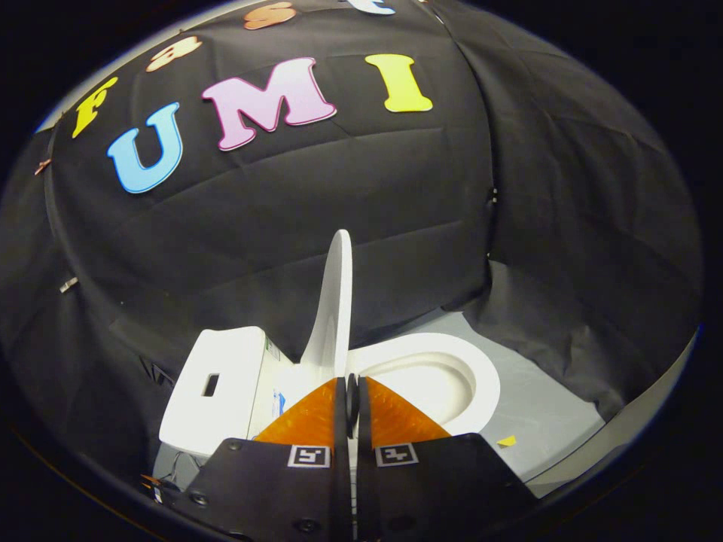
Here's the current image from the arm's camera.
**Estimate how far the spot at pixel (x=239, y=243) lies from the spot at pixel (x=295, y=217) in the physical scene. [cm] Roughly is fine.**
22 centimeters.

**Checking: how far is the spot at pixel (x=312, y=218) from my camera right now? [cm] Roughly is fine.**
76 centimeters.

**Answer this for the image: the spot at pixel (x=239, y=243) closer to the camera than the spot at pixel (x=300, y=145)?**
No.

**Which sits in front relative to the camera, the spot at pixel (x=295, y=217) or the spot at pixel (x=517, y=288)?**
The spot at pixel (x=295, y=217).

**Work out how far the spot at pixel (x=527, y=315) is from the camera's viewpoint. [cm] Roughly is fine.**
93 centimeters.

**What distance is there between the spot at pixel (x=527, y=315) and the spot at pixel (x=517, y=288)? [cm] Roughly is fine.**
16 centimeters.

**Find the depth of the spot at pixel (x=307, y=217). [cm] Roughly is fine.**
75 centimeters.

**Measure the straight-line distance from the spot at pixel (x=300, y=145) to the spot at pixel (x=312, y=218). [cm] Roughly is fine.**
28 centimeters.

